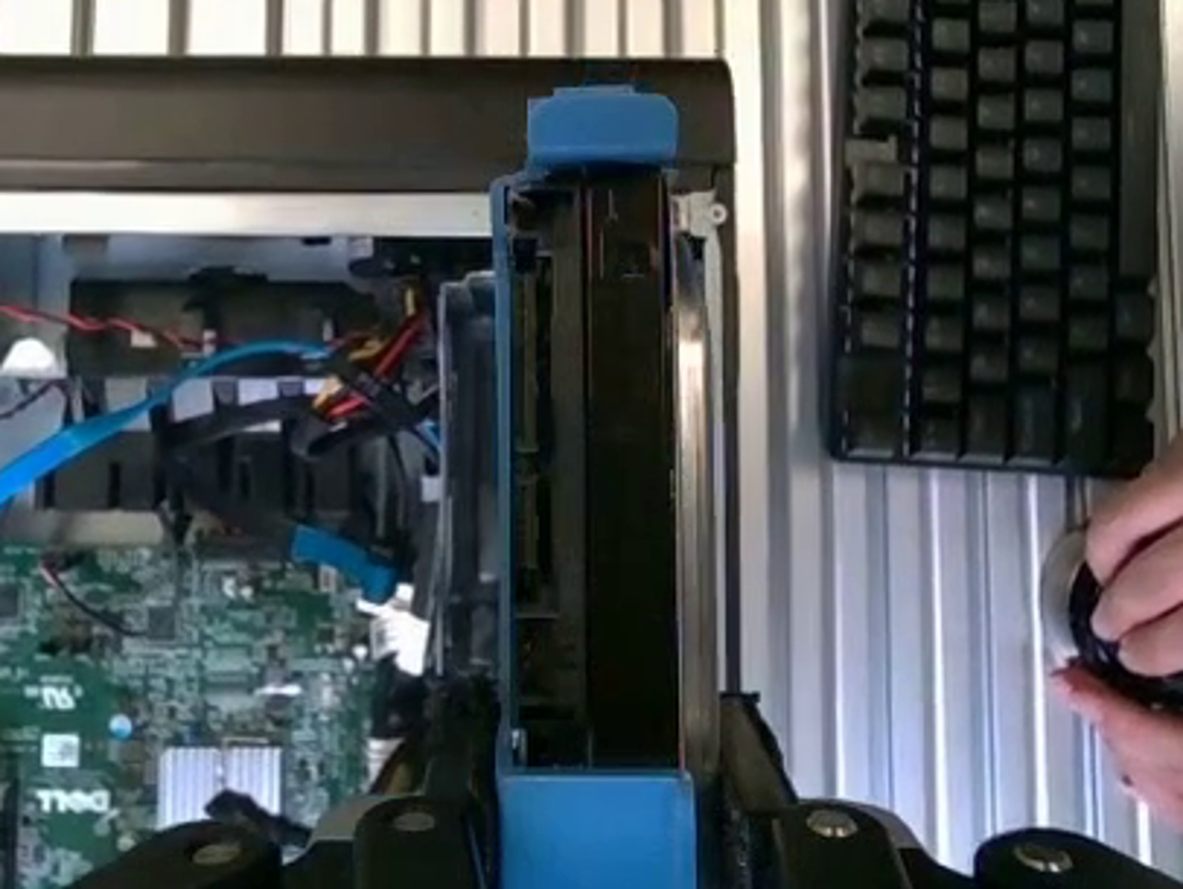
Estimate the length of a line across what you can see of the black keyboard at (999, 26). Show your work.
True size ≈ 11.8 cm
Endpoints: (855, 24), (1158, 30)
Apparent size = √((1158 − 855)² + (30 − 24)²) = 303 px
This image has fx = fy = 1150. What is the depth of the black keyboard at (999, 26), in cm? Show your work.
Distance = focal length × true size / apparent size = 1150 × 11.8 / 303 = 44.8 cm
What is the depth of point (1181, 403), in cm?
46.2
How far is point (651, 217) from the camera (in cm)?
12.8
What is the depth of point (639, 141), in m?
0.127
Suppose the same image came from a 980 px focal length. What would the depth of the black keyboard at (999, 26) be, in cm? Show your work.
Distance = focal length × true size / apparent size = 980 × 11.8 / 303 = 38.2 cm
